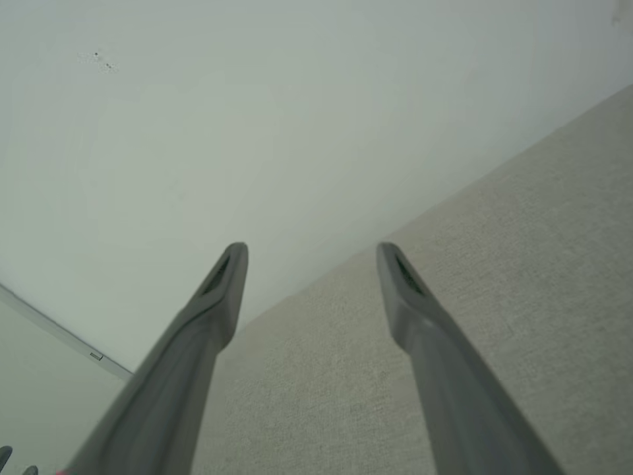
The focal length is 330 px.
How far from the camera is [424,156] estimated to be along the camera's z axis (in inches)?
22.48

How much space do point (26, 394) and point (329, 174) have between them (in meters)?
1.01

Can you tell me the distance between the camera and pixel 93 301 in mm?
871

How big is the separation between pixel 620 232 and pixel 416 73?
1.270 feet

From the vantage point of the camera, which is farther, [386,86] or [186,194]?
[186,194]

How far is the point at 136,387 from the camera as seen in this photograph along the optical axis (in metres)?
0.06

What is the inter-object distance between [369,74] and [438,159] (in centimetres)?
18.8

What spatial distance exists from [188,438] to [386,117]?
22.09 inches

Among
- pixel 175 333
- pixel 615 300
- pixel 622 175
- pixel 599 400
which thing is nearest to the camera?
pixel 175 333

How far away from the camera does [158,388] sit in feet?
0.20

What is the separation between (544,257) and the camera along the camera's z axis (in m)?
0.25

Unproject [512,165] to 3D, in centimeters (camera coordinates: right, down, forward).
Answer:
(23.5, -8.6, 38.7)

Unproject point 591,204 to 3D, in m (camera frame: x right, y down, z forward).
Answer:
(0.226, -0.027, 0.261)

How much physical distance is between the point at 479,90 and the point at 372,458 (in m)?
0.53

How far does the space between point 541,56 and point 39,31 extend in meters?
0.85

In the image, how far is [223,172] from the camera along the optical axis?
0.63 meters

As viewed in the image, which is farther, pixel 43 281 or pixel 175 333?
pixel 43 281

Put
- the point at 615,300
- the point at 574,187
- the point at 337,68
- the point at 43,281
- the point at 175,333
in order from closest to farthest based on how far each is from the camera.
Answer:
the point at 175,333
the point at 615,300
the point at 574,187
the point at 337,68
the point at 43,281

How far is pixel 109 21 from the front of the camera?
52.2 centimetres

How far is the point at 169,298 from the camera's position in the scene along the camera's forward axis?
2.701 ft

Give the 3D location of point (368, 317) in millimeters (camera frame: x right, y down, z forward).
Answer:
(55, 84, 343)

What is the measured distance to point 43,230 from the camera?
0.77m

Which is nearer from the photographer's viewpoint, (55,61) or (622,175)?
(622,175)
